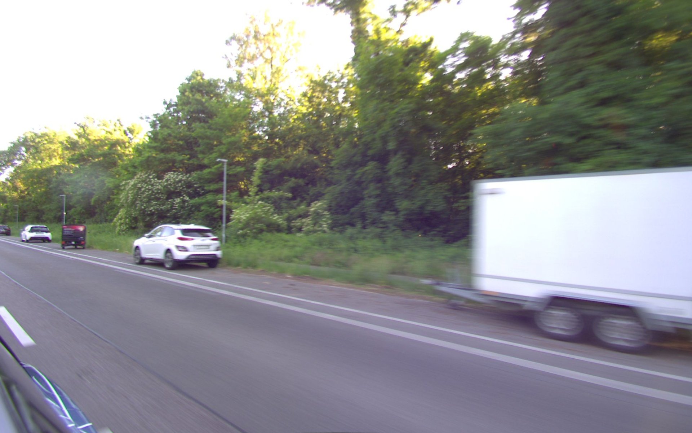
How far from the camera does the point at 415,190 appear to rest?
17532mm

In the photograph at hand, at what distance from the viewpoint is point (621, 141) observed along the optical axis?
9.03 m

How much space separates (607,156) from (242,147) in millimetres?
23208

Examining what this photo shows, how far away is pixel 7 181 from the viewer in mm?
77955

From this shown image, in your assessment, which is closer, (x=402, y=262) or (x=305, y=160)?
(x=402, y=262)

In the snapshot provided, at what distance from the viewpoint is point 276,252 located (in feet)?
57.9

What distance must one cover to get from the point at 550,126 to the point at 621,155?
82.7 inches

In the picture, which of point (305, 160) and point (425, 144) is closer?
point (425, 144)

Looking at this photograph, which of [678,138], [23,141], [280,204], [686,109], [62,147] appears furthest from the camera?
[23,141]

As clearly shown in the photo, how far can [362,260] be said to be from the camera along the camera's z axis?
564 inches

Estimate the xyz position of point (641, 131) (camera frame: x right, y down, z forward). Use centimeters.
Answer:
(730, -197, 873)

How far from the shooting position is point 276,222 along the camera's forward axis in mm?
21384

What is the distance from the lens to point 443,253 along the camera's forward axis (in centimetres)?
1347

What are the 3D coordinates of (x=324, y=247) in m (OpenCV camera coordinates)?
(-0.73, 1.47, 16.69)

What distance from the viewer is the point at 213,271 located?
1247 centimetres

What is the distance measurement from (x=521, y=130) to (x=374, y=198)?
10652 millimetres

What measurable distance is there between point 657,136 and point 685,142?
1653 mm

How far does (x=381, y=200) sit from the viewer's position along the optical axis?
18374mm

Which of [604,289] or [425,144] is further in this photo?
[425,144]

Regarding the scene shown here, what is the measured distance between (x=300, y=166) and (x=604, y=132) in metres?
20.6

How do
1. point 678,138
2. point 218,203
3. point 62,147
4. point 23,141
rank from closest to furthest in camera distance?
point 678,138 → point 218,203 → point 62,147 → point 23,141

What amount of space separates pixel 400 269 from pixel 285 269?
13.3ft

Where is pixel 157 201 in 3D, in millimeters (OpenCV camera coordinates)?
(-13854, -1017, 27180)
